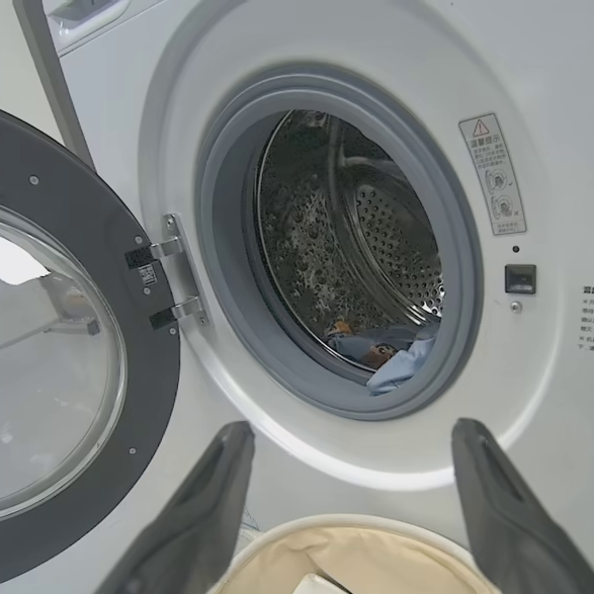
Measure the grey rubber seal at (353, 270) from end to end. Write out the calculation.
Real size ≈ 33.7 cm
Edge pixels: (257, 77), (422, 407)
Size in pixels = √((422 - 257)² + (407 - 77)²) = 369 px
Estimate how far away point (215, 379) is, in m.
0.672
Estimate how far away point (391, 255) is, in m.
0.861
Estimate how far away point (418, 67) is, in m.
0.347
